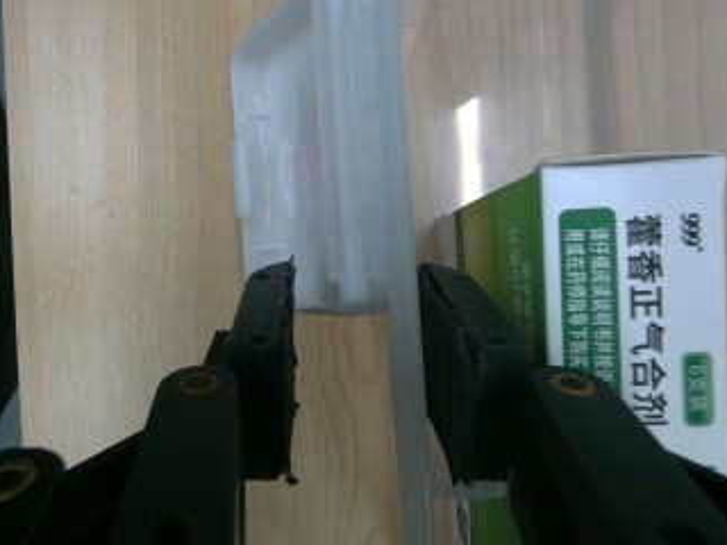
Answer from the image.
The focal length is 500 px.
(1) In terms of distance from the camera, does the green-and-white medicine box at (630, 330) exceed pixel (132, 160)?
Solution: No
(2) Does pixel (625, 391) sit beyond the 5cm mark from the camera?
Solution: Yes
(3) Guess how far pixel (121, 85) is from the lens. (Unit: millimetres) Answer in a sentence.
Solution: In this image, the depth of pixel (121, 85) is roughly 175mm.
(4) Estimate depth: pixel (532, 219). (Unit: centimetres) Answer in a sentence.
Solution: The distance from the camera to pixel (532, 219) is 8.8cm.
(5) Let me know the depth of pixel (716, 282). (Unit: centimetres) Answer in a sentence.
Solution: The z-distance from the camera to pixel (716, 282) is 8.3cm.
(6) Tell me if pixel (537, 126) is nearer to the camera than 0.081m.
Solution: No
